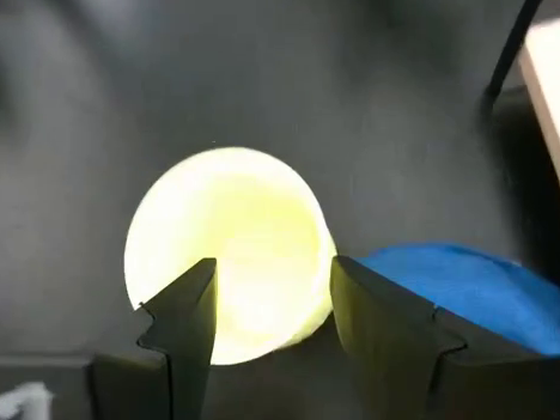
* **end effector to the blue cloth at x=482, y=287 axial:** 5.9 cm
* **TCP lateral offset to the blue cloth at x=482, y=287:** Right by 10.4 cm
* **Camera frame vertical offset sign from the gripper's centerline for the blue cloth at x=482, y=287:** Down
